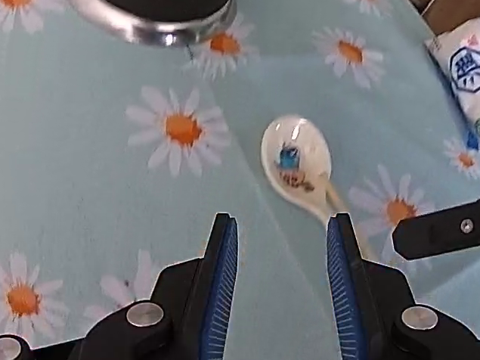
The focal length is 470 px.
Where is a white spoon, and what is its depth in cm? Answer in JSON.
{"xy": [297, 162], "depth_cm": 24.9}
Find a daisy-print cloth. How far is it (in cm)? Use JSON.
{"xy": [3, 166], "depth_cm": 17.9}
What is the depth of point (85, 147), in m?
0.204
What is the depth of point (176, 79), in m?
0.255
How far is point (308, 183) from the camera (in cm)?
24.3
